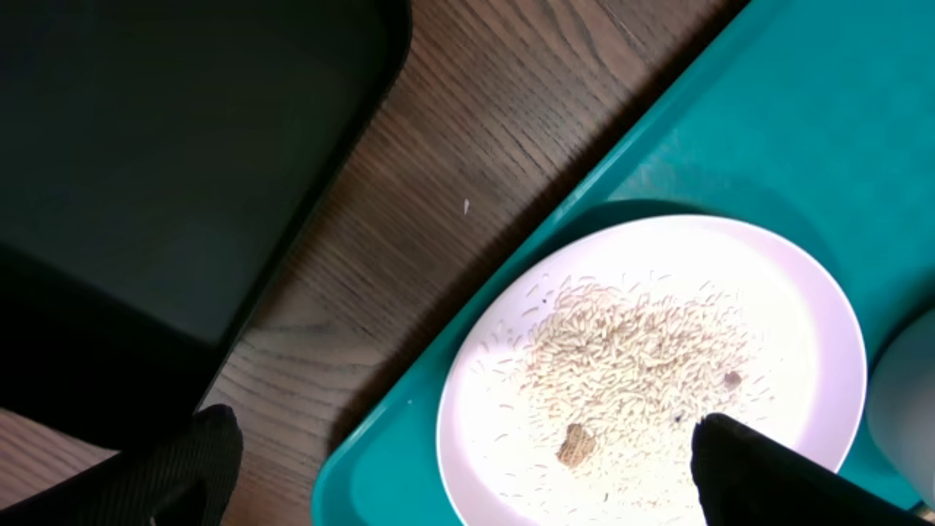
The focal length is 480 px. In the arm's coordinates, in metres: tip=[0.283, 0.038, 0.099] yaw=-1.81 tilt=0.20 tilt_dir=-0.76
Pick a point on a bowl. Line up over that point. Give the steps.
Bowl: at (706, 249)
Going straight down, the gripper lands at: (441, 272)
Offset right in the image ≈ 0.108 m
Offset up in the image ≈ 0.011 m
Image right, in the arm's axes = (cos(yaw), sin(yaw)) = (cos(-1.81), sin(-1.81)) = (-0.237, -0.972)
Image up, in the arm's axes = (-sin(yaw), cos(yaw)) = (0.972, -0.237)
Move = offset right · image right + offset up · image up = 0.108 · (-0.237, -0.972) + 0.011 · (0.972, -0.237) = (-0.015, -0.108) m
Goal = tip + move = (0.283, 0.038) + (-0.015, -0.108) = (0.268, -0.070) m
Length of the move = √((-0.015)² + (-0.108)²) = 0.109 m
Lined up already (within 0.02 m)? 0.109 ≥ 0.02, so no
